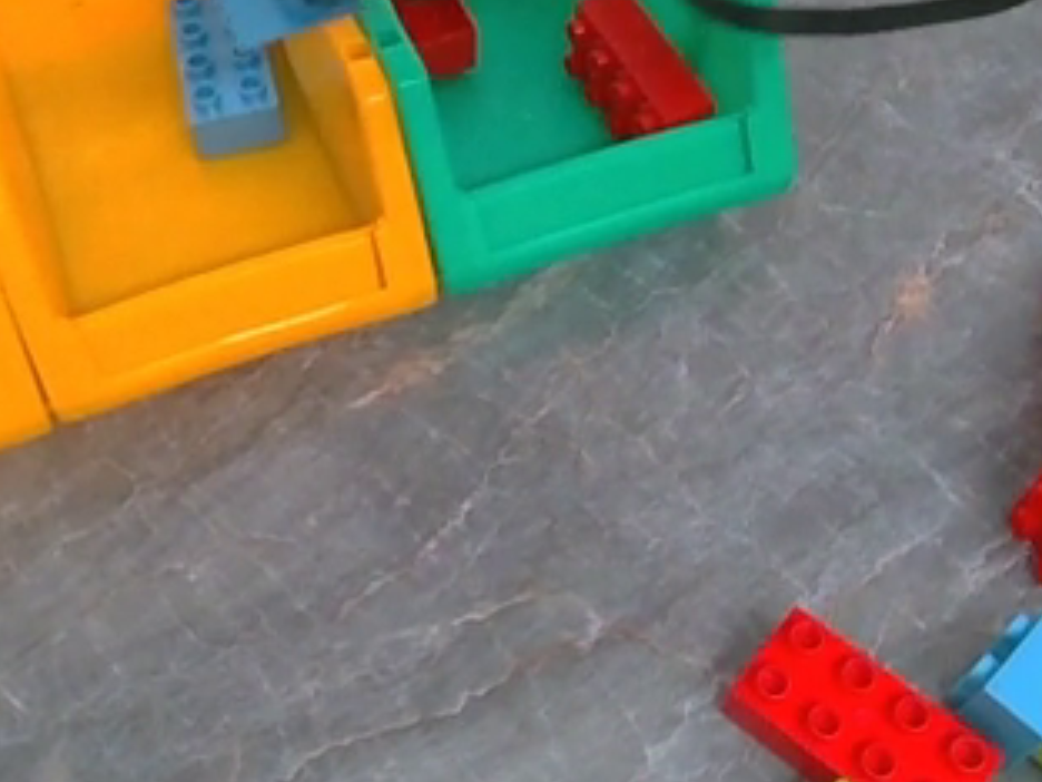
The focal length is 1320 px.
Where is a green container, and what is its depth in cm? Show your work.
Location: (552, 182)
Opposite edges: (410, 143), (765, 37)
Span in the image = sqrt((765 - 410)^2 + (143 - 37)^2) = 370 px
Real span: about 11.6 cm
Depth = focal length * real span / span in the image = 1320 * 11.6 / 370 = 41.4 cm
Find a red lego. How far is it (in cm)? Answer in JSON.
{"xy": [819, 700], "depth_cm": 34.4}
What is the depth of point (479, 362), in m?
0.422
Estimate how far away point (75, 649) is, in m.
0.377
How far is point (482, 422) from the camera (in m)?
0.411
